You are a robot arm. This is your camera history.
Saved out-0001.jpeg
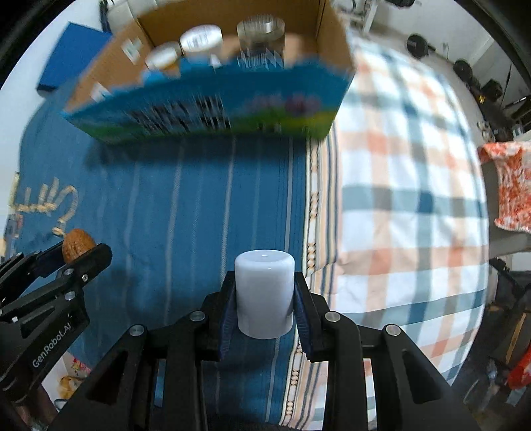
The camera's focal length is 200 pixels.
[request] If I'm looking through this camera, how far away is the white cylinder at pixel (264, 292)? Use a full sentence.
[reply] The image puts the white cylinder at pixel (264, 292) at a depth of 96 mm.
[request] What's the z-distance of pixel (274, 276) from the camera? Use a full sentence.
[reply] In this image, the depth of pixel (274, 276) is roughly 95 mm.
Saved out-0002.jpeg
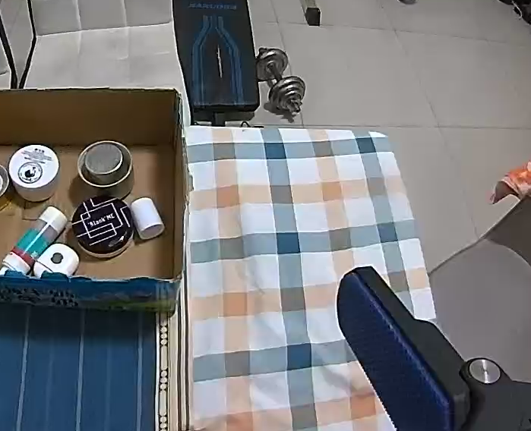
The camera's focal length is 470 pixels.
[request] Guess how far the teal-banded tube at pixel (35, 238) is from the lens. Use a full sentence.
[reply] By my estimate, the teal-banded tube at pixel (35, 238) is 515 mm from the camera.
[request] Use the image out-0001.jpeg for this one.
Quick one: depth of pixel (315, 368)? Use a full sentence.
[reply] Measured from the camera, pixel (315, 368) is 196 mm away.
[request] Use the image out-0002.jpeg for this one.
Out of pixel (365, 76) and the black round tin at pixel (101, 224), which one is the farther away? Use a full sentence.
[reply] Of the two, pixel (365, 76) and the black round tin at pixel (101, 224), the farther is pixel (365, 76).
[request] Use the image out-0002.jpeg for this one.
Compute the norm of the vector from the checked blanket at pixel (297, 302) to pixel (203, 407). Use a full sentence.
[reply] The distance of the checked blanket at pixel (297, 302) from pixel (203, 407) is about 166 mm.
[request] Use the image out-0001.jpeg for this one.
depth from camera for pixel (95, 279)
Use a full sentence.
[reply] The camera's distance to pixel (95, 279) comes out to 216 mm.
